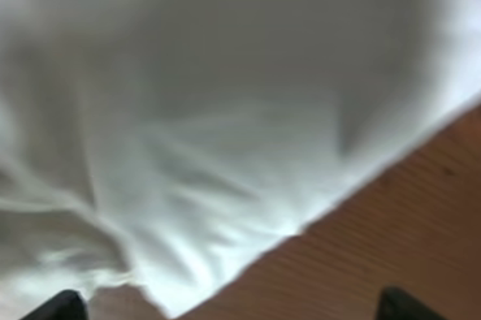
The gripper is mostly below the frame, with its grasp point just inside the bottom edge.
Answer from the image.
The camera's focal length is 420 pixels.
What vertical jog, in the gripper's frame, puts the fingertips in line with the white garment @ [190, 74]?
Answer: 30 millimetres up.
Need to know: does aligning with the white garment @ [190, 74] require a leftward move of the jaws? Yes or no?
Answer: Yes.
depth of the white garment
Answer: 163 millimetres.
